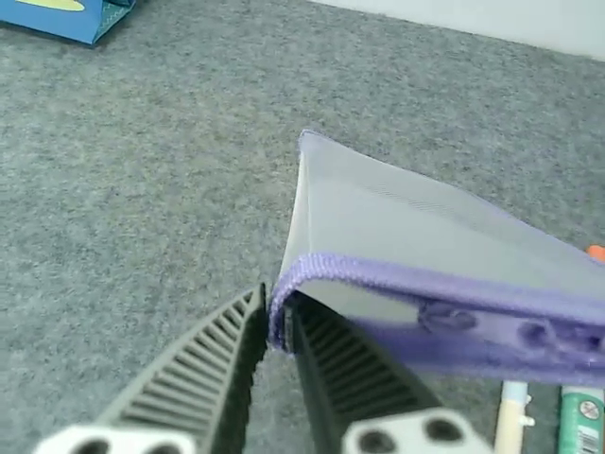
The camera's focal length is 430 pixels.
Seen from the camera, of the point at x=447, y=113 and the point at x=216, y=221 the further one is the point at x=447, y=113.
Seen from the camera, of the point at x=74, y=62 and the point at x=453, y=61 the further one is the point at x=453, y=61.
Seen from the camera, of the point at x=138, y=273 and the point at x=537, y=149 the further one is the point at x=537, y=149.
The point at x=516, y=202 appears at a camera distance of 0.280 metres.
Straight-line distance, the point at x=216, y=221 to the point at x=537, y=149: 0.227 metres.
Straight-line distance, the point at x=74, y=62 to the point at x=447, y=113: 0.244 metres.
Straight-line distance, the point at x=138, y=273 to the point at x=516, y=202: 0.234 metres.
